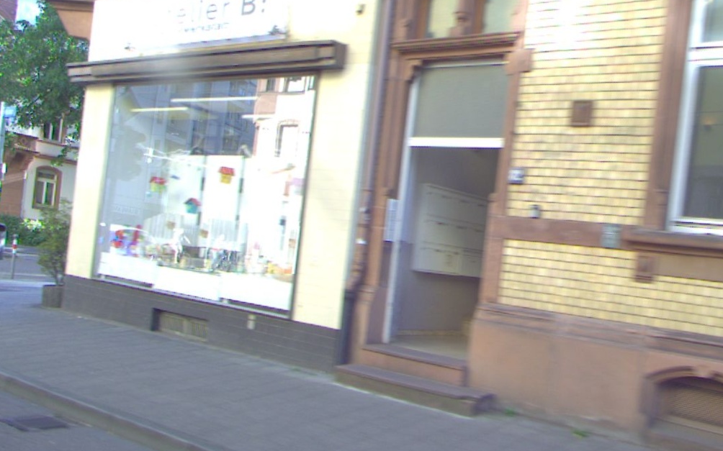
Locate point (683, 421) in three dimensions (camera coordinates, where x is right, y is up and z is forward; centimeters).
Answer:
(266, -157, 548)

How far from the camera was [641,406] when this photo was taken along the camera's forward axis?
5508 millimetres

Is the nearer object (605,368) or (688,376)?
(688,376)

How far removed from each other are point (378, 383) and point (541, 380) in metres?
1.62

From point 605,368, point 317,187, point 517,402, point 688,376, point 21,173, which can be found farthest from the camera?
point 21,173

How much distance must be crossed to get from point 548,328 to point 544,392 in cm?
56

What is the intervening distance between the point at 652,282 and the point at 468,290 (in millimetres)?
4025

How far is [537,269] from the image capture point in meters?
6.40

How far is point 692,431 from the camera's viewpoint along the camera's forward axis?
212 inches

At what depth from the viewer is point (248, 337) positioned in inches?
338

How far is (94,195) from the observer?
11003 millimetres

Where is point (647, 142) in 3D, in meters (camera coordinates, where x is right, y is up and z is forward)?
(2.44, 0.69, 5.83)

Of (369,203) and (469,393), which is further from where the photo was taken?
(369,203)

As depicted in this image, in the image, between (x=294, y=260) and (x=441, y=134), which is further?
(x=294, y=260)

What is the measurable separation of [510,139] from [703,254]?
2150 mm

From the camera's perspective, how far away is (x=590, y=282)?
6.04m

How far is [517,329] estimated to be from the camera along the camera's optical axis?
251 inches

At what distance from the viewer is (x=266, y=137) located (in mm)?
14838

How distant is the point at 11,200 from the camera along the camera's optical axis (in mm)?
44941

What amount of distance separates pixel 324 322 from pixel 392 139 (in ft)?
6.68

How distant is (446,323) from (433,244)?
1.12m

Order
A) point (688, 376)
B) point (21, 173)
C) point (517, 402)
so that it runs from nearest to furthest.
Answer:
point (688, 376), point (517, 402), point (21, 173)

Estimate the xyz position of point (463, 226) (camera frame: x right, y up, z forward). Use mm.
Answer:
(1340, -4, 9249)
